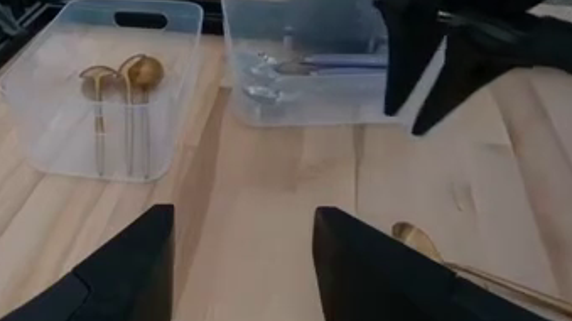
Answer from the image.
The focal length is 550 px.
Am I right that the spot at (275, 142) is closer to the camera than the spot at (468, 271), or not? Write 1 for yes and 0 for no.
=> 0
Looking at this photo, is the spot at (95, 21) or the spot at (260, 296) farther from where the picture was taken?
=> the spot at (95, 21)
What's the camera depth reading for the spot at (118, 208)? Report lengths in inches.
=> 16.4 in
Tell me whether the spot at (86, 152) is closer to the camera than the spot at (232, 119). Write 1 for yes and 0 for no.
=> 1
